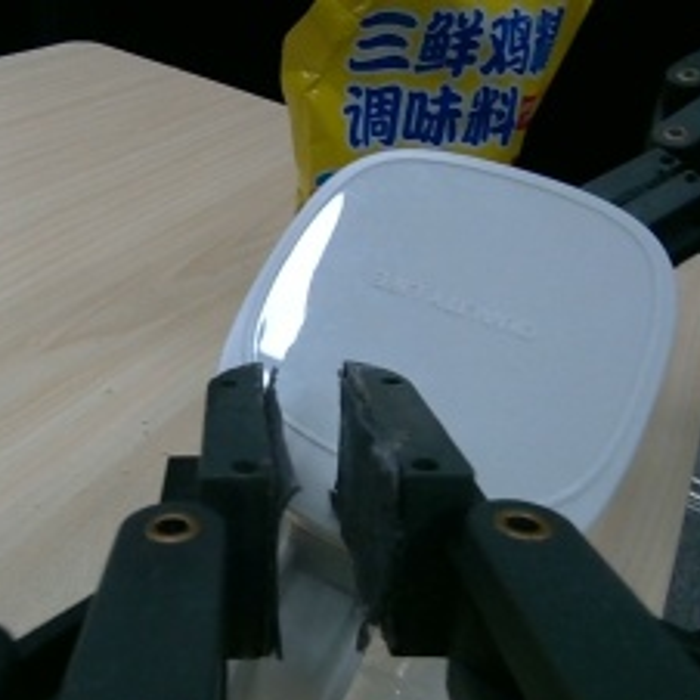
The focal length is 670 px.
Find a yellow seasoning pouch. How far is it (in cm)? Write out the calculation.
Pixel: (413, 72)
Edge pixels: (286, 100), (540, 100)
Size in pixels = 540 − 286 = 254 px
Real size ≈ 9.6 cm
Depth = focal length × real size ÷ size in pixels = 670 × 9.6 ÷ 254 = 25.3 cm
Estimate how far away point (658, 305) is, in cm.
12.8
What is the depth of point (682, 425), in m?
0.315
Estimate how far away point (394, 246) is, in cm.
14.4
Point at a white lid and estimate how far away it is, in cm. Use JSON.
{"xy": [456, 271], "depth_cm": 14.0}
